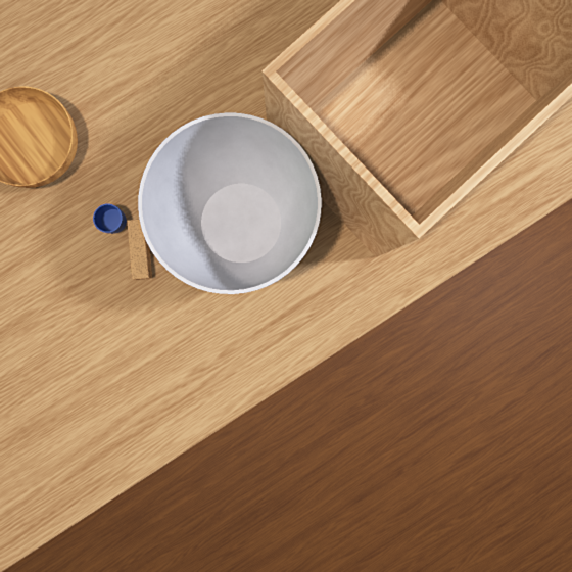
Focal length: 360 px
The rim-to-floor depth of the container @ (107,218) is 16 millimetres.
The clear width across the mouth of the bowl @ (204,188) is 182 millimetres.
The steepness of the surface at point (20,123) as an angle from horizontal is 0 deg.
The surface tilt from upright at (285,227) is 41 deg.
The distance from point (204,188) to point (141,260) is 123 millimetres.
